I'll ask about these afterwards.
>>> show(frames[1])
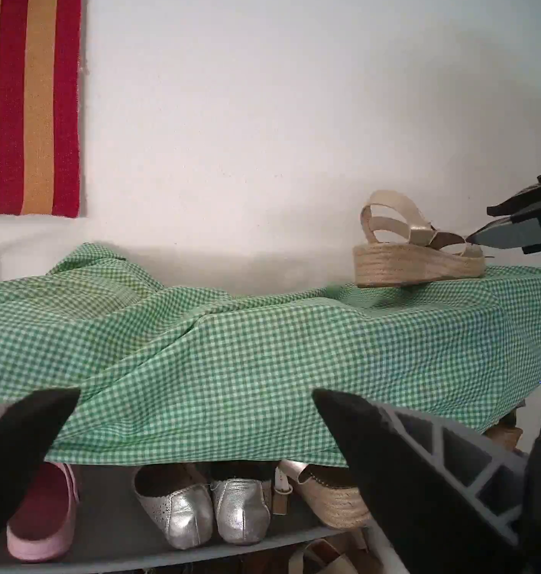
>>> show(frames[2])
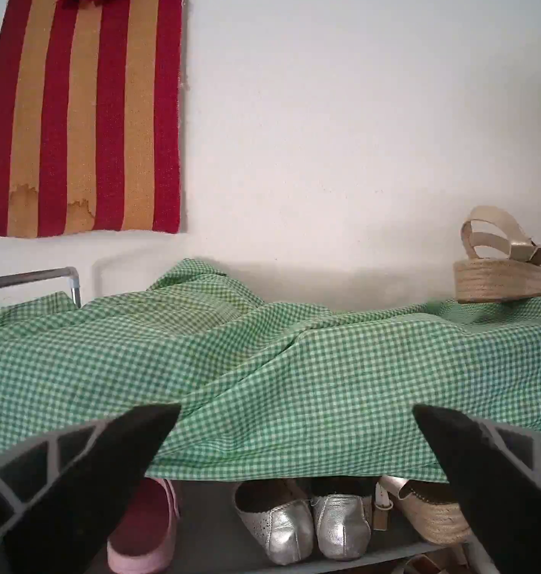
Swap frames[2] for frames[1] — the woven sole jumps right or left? left
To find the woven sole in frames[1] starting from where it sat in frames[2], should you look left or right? left
